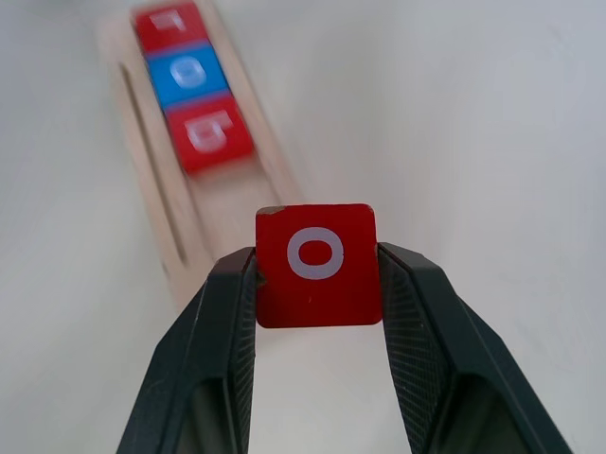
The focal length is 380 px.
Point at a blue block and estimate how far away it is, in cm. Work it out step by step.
Pixel: (187, 75)
Edges: (152, 83), (218, 63)
Size in the image = √((218 − 152)² + (83 − 63)²) = 69 px
Real size ≈ 3.1 cm
Distance = focal length × real size / size in the image = 380 × 3.1 / 69 = 17.1 cm
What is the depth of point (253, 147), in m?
0.165
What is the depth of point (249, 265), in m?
0.086
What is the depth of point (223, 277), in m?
0.076
